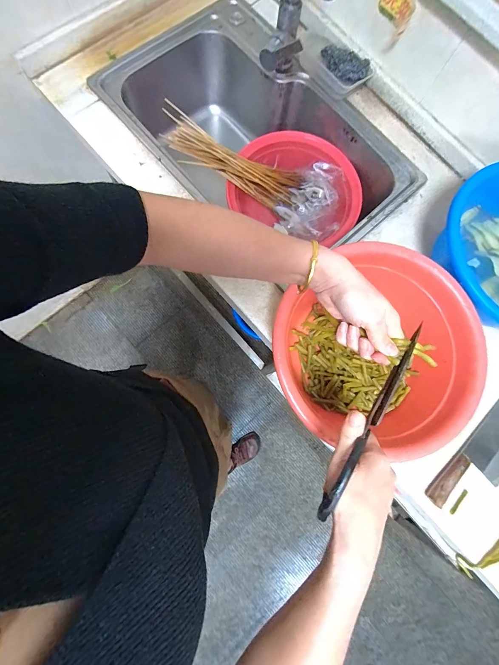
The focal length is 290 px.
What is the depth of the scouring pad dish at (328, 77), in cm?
65.9
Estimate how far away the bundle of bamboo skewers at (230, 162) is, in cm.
68.3
